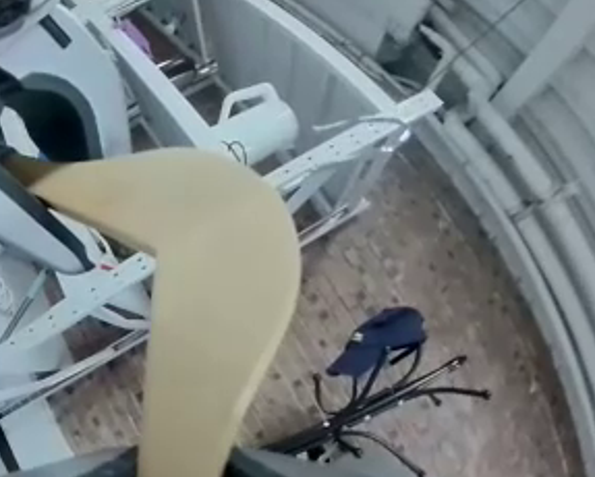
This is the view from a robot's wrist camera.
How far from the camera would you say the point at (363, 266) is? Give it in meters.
1.3 m
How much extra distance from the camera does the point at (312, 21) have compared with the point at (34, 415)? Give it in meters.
0.7 m
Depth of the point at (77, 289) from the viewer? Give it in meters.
0.5 m
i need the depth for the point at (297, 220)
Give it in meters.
1.3 m
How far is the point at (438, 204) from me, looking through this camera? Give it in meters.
1.5 m
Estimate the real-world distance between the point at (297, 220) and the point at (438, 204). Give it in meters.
0.7 m
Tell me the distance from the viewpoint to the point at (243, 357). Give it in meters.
0.1 m
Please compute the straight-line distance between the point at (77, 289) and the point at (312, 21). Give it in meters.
1.7 m
